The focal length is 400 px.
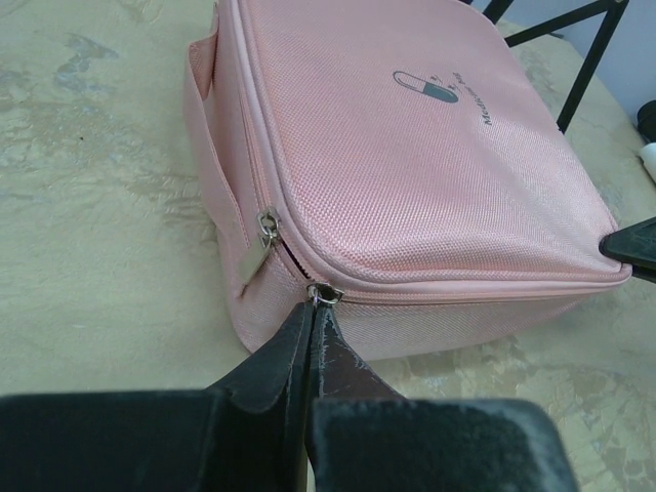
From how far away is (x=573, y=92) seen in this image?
1.299 ft

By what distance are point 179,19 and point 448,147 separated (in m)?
0.266

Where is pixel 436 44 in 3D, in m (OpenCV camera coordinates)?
(0.065, -0.132, 0.255)

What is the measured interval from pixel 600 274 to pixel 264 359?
0.646ft

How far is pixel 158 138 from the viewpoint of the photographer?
260 mm

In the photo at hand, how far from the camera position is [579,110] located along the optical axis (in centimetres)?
57.1

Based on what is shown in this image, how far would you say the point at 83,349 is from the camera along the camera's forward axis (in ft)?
0.602

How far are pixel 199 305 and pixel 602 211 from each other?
9.60 inches

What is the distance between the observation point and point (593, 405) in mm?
291

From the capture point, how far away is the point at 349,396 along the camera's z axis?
7.2cm

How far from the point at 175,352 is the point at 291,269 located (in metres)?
0.095

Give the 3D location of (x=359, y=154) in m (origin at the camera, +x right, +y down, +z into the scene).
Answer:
(0.010, -0.040, 0.169)

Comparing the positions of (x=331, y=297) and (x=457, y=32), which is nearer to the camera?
(x=331, y=297)

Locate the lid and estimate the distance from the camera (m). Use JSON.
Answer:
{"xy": [425, 86], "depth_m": 0.221}

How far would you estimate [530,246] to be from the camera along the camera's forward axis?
0.183m

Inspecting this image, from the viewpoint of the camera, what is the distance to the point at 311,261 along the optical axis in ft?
0.454

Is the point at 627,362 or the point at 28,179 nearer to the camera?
the point at 28,179

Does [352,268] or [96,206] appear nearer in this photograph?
[352,268]
